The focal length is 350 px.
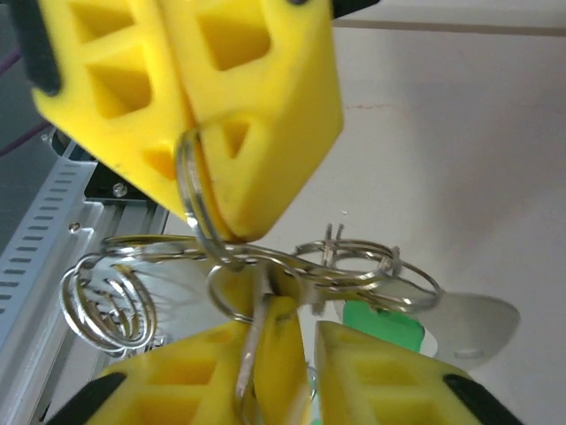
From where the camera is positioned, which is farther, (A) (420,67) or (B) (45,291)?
(A) (420,67)

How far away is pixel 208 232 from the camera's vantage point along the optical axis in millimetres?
54

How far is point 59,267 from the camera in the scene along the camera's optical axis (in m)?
0.286

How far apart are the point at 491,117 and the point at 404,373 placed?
438mm

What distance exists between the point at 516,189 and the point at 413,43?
11.10 inches

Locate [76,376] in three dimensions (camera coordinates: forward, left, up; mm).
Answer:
(239, 142, -114)

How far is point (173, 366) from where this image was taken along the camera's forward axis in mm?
70

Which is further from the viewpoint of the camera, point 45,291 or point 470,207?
point 470,207

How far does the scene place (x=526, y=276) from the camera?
0.948ft

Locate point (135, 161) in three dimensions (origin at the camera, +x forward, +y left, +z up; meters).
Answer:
(0.055, 0.023, 0.008)

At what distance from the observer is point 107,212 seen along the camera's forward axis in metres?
0.321

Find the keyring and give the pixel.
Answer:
(354, 266)

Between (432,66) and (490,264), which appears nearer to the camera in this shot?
(490,264)

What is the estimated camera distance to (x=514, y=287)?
28.3 cm

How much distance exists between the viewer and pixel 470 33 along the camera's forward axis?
0.534 metres

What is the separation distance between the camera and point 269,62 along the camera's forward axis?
5.1 centimetres

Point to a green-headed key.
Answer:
[382,324]

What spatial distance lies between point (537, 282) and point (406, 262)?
0.108 meters

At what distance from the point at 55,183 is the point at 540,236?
1.519 ft
